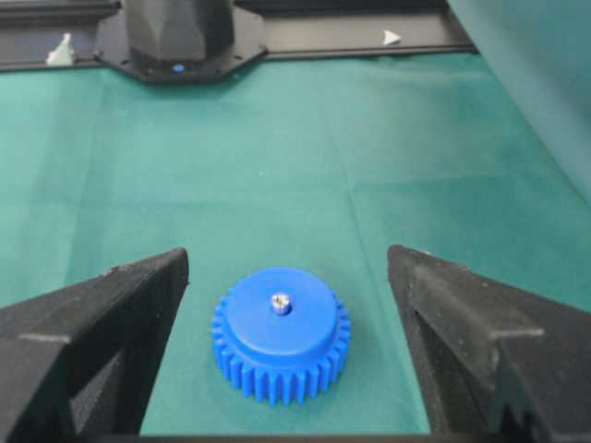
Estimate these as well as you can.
Report the depth value at the point at (x=292, y=373). Tell me briefly.
Answer:
Close to 36.0 centimeters.
Of the two, the point at (x=146, y=328) and the point at (x=297, y=326), which is closest to the camera? Answer in a sentence.
Answer:
That would be the point at (x=146, y=328).
Roughly how far is the point at (x=297, y=326) from the point at (x=33, y=382) in the actual scene? Tell me briefly.
Answer:
Somewhere around 28.7 centimeters.
i need the depth for the point at (x=33, y=382)
Tell me briefly.
Answer:
Depth: 8.3 centimeters.
Seen from the camera, which is farther off, the point at (x=29, y=410) or the point at (x=384, y=380)? Answer in a sentence.
Answer:
The point at (x=384, y=380) sits farther back.
Please verify whether the lens is less than 90 centimeters from the point at (x=282, y=427).
Answer:
Yes.
Checking: how far is the point at (x=29, y=410) from the point at (x=292, y=373)? Tell me briefly.
Answer:
Looks like 28.6 centimeters.
